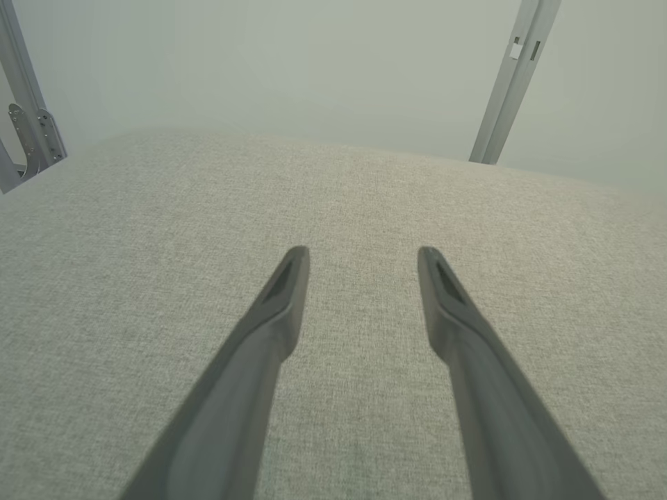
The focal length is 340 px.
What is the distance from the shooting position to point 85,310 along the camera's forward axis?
0.664 ft

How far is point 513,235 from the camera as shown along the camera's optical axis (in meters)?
0.286

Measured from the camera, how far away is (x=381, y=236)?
10.59 inches

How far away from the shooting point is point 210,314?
0.203 m

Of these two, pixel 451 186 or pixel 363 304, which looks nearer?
pixel 363 304

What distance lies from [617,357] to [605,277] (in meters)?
0.081

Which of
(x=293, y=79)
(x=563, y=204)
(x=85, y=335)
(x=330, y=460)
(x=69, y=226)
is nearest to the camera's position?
(x=330, y=460)

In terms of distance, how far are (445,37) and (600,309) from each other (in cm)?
55.5

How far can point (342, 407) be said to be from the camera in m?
0.170

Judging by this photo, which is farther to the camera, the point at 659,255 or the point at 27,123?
the point at 27,123

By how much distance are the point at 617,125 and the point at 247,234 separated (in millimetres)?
825

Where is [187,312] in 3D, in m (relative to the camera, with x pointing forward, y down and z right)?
(0.204, 0.036, -0.085)

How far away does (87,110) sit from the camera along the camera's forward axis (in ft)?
2.346

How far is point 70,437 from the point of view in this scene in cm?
15.5

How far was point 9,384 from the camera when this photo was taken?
16.9cm

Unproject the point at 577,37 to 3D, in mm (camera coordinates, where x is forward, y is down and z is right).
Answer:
(564, -386, 440)

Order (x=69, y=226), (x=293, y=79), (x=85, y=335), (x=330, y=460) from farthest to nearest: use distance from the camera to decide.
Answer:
1. (x=293, y=79)
2. (x=69, y=226)
3. (x=85, y=335)
4. (x=330, y=460)

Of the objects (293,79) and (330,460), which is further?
(293,79)

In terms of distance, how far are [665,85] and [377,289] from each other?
0.818m

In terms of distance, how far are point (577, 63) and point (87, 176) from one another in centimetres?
79.3

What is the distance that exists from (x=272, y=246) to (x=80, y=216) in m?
0.152

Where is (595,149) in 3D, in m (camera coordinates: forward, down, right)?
(0.710, -0.224, 0.586)

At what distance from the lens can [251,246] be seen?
0.249 meters
